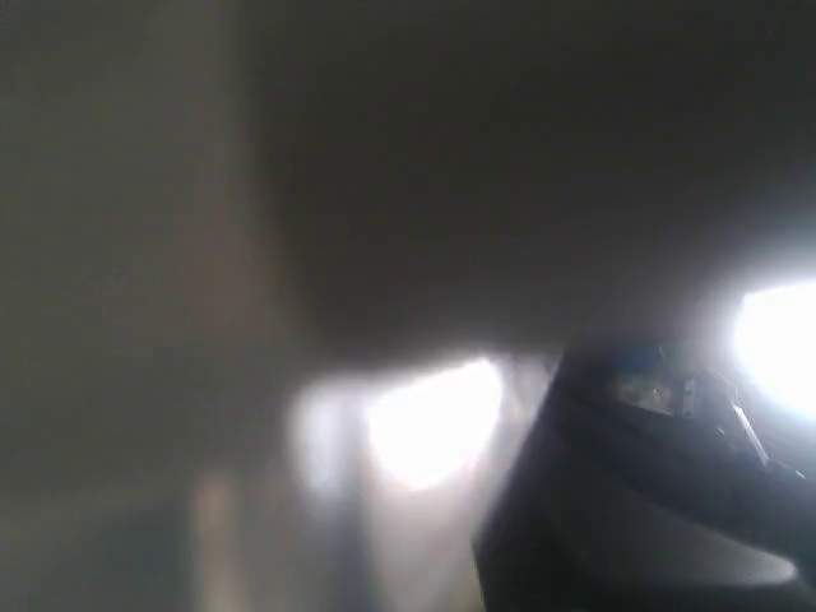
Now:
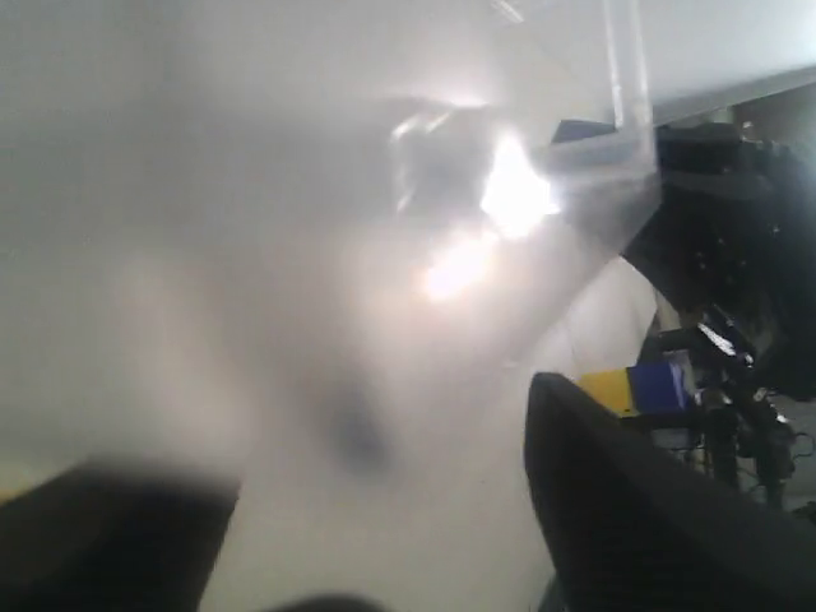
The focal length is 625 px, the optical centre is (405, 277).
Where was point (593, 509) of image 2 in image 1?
on the gripper
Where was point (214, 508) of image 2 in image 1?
on the gripper
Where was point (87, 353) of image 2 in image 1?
out of view
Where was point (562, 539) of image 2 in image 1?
on the gripper
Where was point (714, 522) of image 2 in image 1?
on the gripper
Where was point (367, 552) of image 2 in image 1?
out of view
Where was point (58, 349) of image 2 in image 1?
out of view
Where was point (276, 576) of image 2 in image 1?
out of view
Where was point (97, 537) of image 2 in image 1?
on the gripper
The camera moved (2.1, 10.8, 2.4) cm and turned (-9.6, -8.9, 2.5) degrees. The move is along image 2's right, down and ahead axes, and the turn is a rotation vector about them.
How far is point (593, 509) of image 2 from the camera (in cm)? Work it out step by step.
Same point in image 1: it moves with the camera, so can't triangulate
Depth ≈ 9.0 cm
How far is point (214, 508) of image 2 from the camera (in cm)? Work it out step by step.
Same point in image 1: it moves with the camera, so can't triangulate
Depth ≈ 10.2 cm
